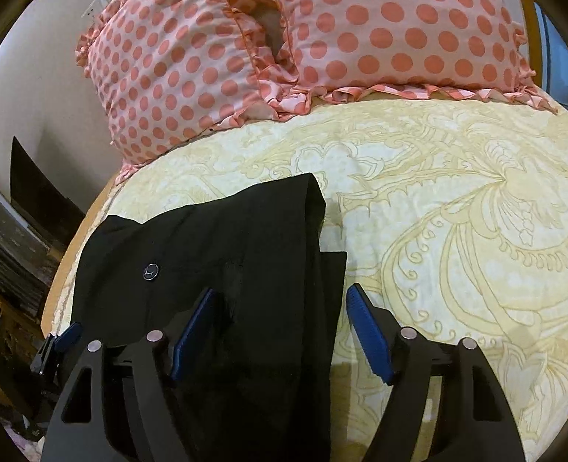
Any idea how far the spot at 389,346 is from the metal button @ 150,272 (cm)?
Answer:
15.6 cm
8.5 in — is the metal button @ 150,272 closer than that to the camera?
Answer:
yes
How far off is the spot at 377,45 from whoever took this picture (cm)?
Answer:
18.9 cm
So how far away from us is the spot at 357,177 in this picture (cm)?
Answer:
16.8 cm
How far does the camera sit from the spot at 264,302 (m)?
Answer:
0.102 m
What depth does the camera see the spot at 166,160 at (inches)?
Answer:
14.7 in
